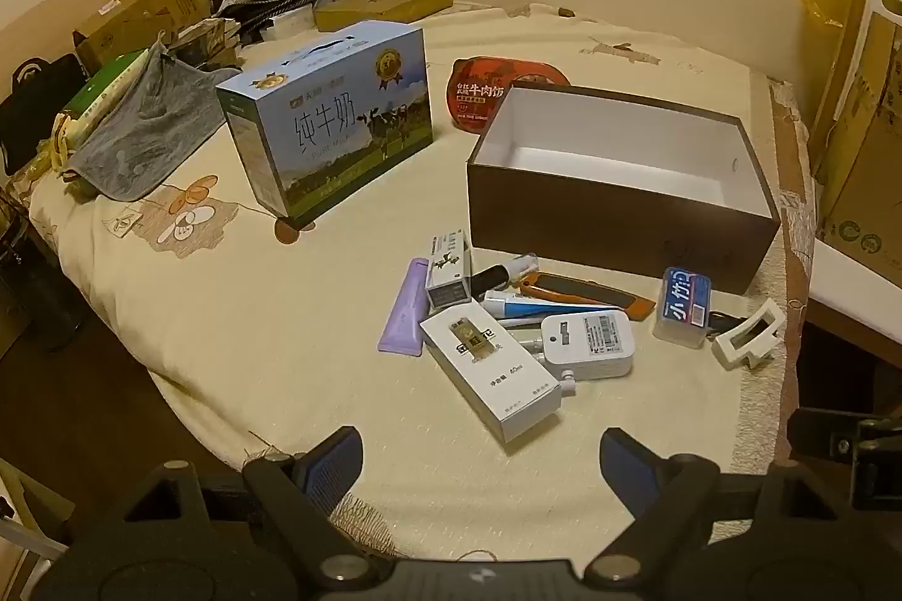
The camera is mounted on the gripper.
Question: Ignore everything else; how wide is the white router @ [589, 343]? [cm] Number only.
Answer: 8.9

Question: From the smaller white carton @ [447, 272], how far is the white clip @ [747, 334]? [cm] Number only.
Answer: 33.4

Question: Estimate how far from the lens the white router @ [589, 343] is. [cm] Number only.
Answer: 43.1

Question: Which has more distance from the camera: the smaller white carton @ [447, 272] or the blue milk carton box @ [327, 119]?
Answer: blue milk carton box

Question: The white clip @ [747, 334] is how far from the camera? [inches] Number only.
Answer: 17.9

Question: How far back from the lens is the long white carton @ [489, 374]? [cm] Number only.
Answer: 38.9

